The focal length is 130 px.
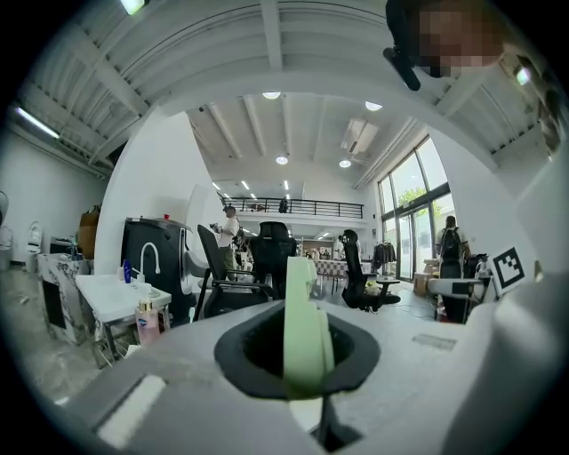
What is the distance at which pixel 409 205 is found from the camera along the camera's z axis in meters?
3.534

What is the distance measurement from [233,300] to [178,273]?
0.780m

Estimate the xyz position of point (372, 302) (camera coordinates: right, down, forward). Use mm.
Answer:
(829, 698, 1098)

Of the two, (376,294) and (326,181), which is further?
(326,181)

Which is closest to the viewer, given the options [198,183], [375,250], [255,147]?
[198,183]

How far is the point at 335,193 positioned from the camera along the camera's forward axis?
252.92 inches

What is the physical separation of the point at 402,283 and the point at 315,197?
5137 millimetres

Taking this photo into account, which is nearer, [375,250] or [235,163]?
[375,250]

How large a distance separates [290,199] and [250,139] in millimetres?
3504

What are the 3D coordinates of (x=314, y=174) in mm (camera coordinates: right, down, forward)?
(1325, -2929, 6495)

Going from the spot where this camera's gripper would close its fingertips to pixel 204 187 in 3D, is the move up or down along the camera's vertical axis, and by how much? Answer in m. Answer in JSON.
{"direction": "up", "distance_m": 0.847}

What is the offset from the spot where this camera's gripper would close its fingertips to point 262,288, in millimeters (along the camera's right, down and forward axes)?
(-158, 279, 633)

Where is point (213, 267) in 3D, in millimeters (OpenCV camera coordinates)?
(-429, 209, 700)

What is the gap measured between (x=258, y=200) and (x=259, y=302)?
6356mm

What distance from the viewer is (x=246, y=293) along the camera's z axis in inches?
44.11

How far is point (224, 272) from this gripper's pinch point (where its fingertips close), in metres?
1.052

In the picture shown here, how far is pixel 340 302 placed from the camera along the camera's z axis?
2.102 meters

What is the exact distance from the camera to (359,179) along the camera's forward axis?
239.13 inches

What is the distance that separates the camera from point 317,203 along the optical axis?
21.211 feet

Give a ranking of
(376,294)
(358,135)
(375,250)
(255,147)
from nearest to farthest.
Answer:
(376,294)
(358,135)
(375,250)
(255,147)

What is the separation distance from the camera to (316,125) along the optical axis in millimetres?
4500

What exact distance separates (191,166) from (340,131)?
541.1 centimetres

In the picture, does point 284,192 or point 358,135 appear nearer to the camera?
point 358,135

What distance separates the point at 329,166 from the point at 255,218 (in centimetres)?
465.8

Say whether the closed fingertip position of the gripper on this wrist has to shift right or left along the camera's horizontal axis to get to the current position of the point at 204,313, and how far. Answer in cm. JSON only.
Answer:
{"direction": "left", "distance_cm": 50.3}

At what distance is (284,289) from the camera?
1.251m

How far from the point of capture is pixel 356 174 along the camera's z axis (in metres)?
6.253
